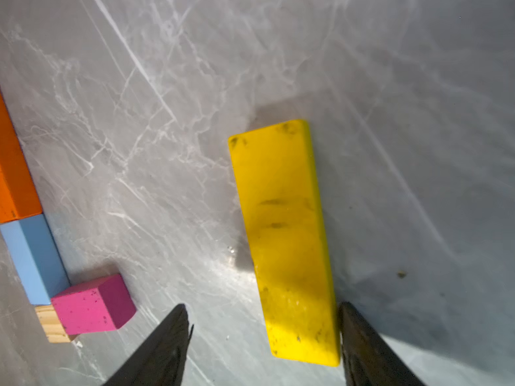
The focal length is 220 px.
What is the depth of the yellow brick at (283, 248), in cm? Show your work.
Actual size ≈ 3.0 cm
Edges: (251, 255), (326, 241)
Size in pixels = sqrt((326 - 251)^2 + (255 - 241)^2) = 76 px
Distance = focal length * actual size / size in pixels = 220 * 3.0 / 76 = 8.7 cm
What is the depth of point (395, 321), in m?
0.091
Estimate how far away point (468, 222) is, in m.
0.076
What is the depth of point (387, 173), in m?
0.081
